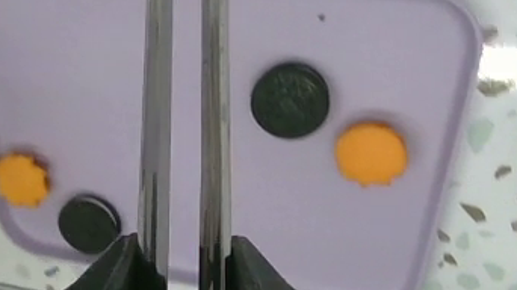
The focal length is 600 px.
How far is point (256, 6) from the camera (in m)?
0.338
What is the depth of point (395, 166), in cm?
34.2
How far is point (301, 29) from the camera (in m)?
0.337
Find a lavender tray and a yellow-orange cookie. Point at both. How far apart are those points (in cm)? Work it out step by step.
Lavender tray: at (53, 26), depth ≈ 37.8 cm
Yellow-orange cookie: at (369, 150), depth ≈ 34.3 cm
Difference across the image ≈ 20.7 cm
Depth difference = 37.8 - 34.3 = 3.5 cm
Total distance = √(difference across the image² + depth difference²) = √(20.7² + 3.5²) = 21.0 cm
